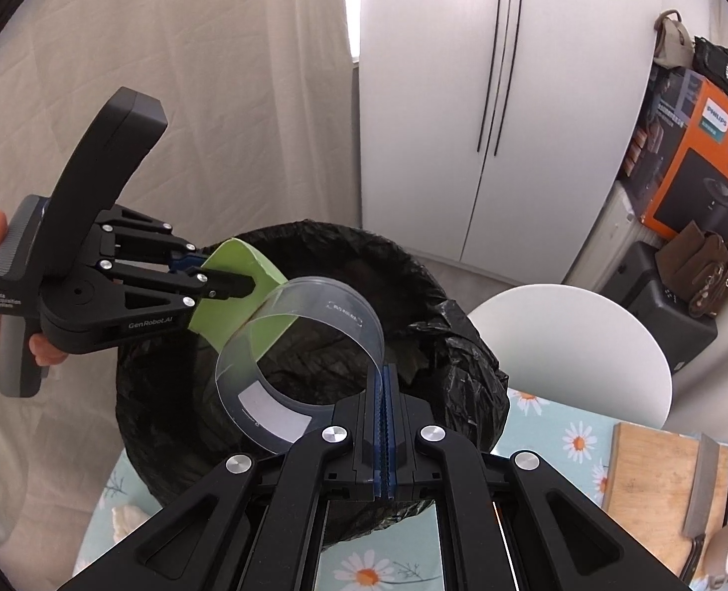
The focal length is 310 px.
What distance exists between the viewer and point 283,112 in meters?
0.67

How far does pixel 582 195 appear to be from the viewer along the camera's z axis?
0.88 meters

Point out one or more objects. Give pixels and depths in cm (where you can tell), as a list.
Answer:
- clear plastic cup [300, 345]
- white round stool [574, 350]: 34.9 cm
- white cabinet [475, 116]: 87.1 cm
- wooden cutting board [659, 480]
- cleaver [704, 490]

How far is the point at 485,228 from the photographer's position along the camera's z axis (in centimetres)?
120.3

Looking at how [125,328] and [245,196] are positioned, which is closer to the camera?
[125,328]

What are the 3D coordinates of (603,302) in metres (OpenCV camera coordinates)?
(0.325, 0.009, 0.324)

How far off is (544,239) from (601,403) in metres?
0.95

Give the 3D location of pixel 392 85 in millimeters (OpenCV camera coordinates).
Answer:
(95, -748, 901)

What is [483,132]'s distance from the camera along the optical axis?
90.4 cm

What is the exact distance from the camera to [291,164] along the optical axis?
2.617 ft

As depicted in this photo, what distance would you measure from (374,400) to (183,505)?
0.223 feet

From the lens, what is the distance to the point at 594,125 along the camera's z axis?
672 millimetres

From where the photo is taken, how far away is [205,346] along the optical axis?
10.77 inches

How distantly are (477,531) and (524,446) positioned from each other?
12.56 inches

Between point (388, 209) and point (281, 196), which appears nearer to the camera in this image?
point (281, 196)

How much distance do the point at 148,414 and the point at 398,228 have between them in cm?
134.8

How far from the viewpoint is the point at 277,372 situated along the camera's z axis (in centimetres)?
33.8
